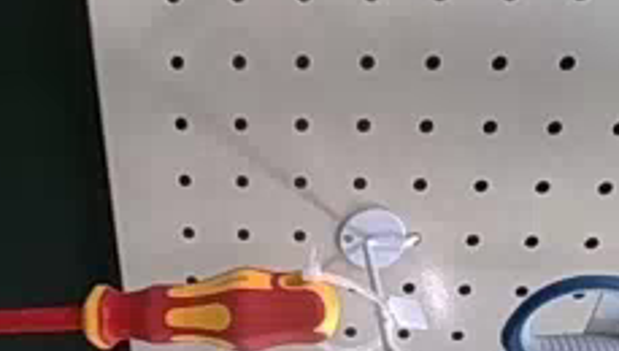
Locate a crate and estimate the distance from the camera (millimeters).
I don't see any crate in this image.
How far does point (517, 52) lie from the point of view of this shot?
272mm
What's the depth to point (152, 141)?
284mm
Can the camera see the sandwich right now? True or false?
false
